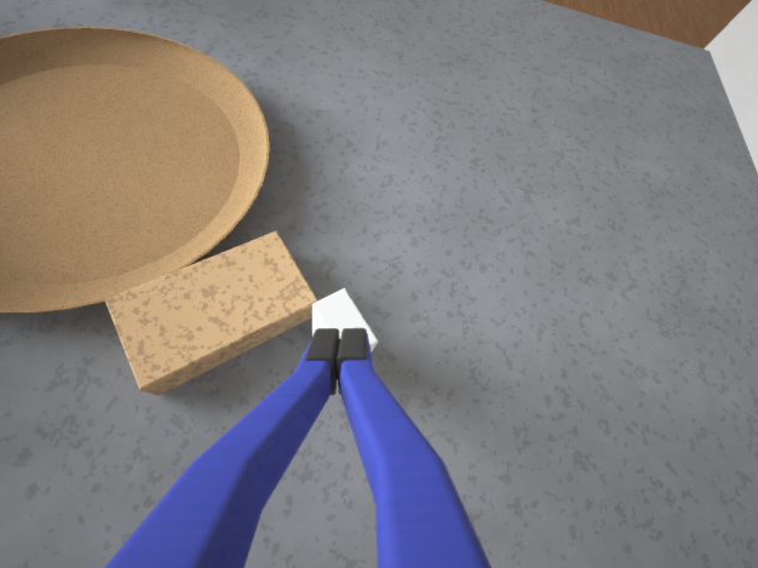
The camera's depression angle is 63 degrees.
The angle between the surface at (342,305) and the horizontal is 0 degrees.
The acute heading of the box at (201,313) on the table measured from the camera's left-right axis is 33 degrees.
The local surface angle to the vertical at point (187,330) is 90 degrees.
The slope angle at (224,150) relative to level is 0 degrees.
